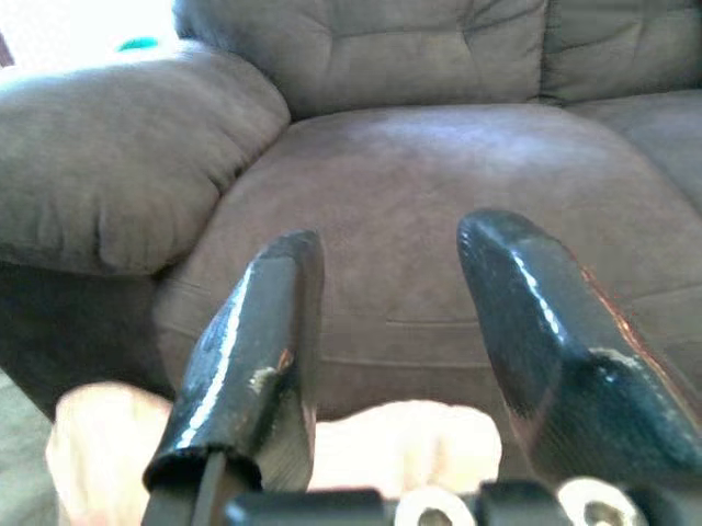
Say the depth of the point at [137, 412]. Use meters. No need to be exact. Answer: 0.41 m from the camera.
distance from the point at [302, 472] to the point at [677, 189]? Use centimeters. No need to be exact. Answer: Around 50 cm, point to point.
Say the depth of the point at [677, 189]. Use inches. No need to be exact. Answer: It's roughly 17 in from the lens.
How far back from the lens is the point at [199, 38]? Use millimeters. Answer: I'd estimate 769 mm.
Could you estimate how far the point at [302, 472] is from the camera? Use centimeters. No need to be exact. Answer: 7 cm or so.
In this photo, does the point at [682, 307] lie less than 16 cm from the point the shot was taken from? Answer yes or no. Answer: No.
